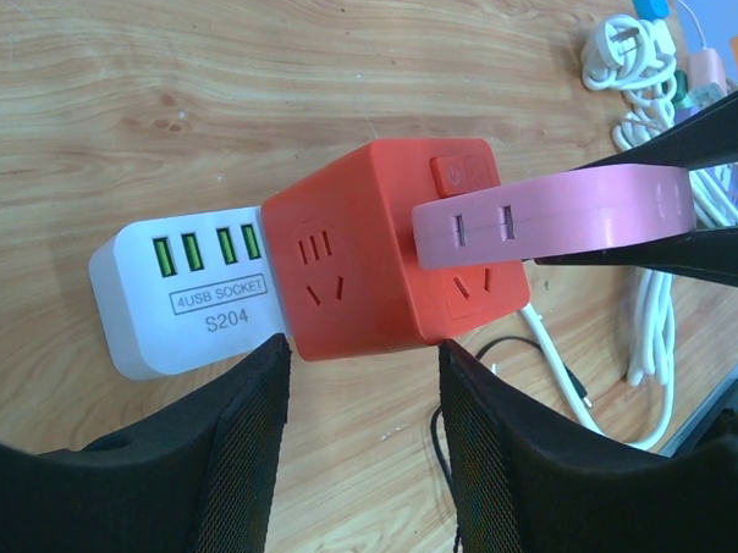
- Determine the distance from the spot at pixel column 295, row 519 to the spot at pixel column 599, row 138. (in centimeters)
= 39.3
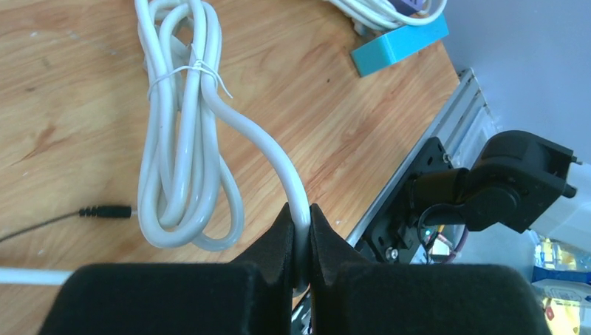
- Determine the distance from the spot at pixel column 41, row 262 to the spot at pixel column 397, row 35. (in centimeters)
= 34.9
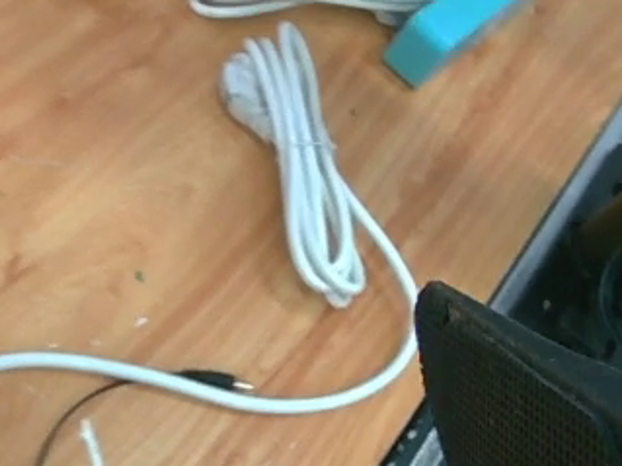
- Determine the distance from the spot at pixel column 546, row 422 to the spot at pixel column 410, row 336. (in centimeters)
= 37.0
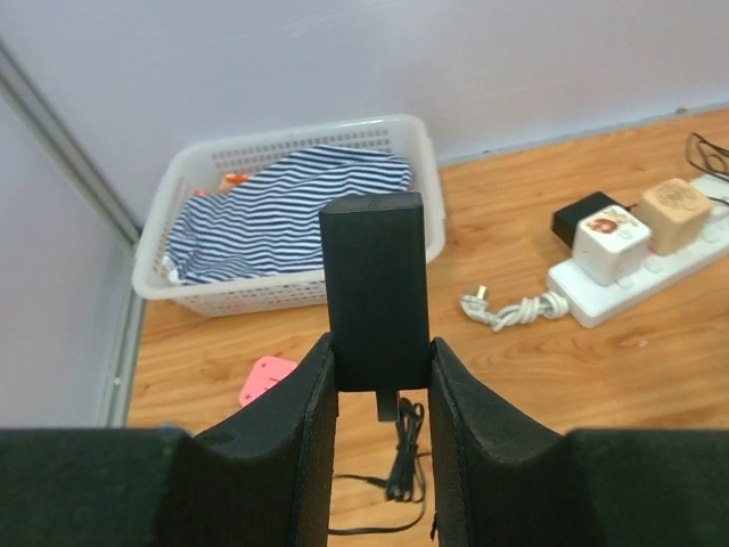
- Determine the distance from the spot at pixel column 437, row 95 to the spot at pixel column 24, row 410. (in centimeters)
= 61.3
